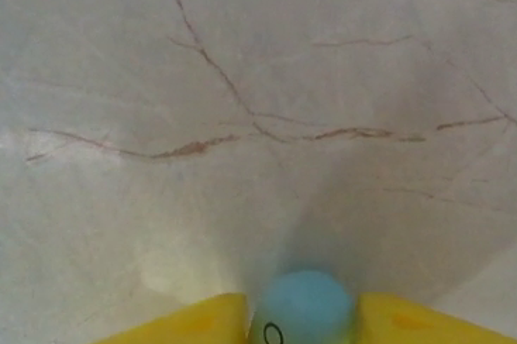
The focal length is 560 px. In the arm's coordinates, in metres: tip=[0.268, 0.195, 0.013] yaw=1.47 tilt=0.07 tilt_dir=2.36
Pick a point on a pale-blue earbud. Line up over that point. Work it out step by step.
Pale-blue earbud: at (299, 330)
Spot straight below the gripper: (300, 322)
Error right in the picture ≈ -0.001 m
Error up in the picture ≈ 0.007 m
Picture right, in the arm's axes = (cos(yaw), sin(yaw)) = (cos(1.47), sin(1.47)) = (0.101, 0.995)
Picture up, in the arm's axes = (-sin(yaw), cos(yaw)) = (-0.995, 0.101)
Move = error right × picture right + error up × picture up = -0.001 × (0.101, 0.995) + 0.007 × (-0.995, 0.101) = (-0.007, 0.000) m
New position = tip + move = (0.268, 0.195) + (-0.007, 0.000) = (0.261, 0.195) m
Distance to move = √((-0.007)² + 0.000²) = 0.007 m
Lined up before the move (within 0.02 m)? 0.007 < 0.02, so yes
